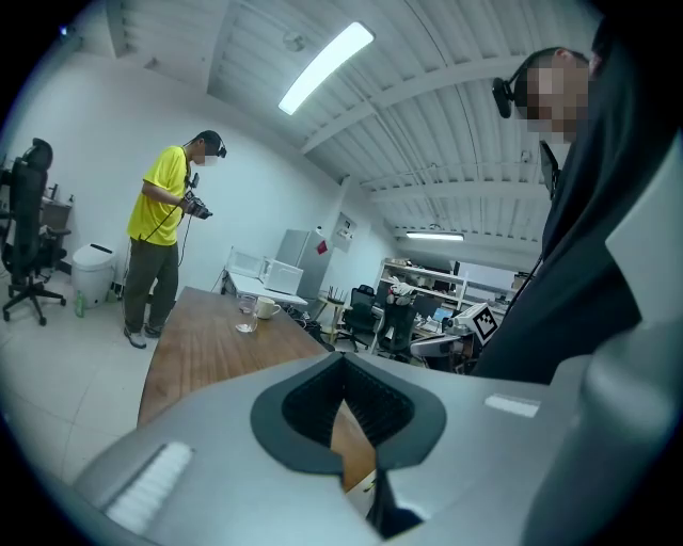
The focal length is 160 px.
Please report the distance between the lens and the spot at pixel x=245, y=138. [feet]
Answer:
5.2
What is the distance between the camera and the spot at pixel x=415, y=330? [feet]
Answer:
7.1
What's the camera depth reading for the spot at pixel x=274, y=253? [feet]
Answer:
7.2
